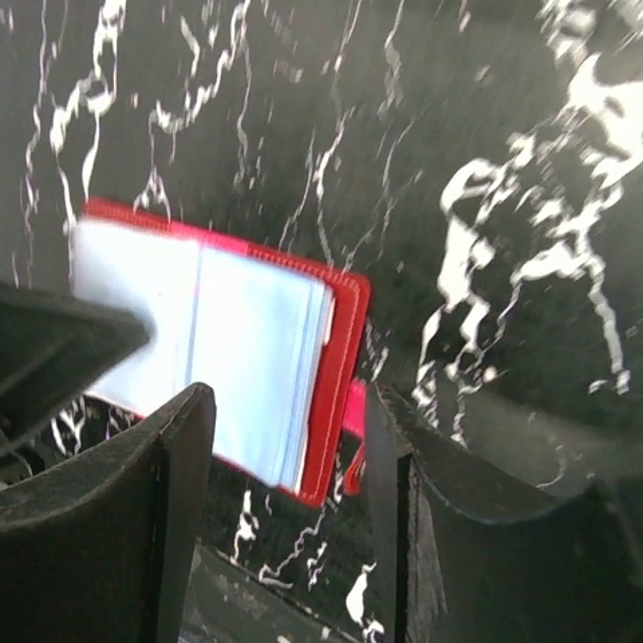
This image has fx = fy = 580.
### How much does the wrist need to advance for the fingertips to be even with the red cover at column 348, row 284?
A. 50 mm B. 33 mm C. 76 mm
C

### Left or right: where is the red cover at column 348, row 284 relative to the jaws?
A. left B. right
B

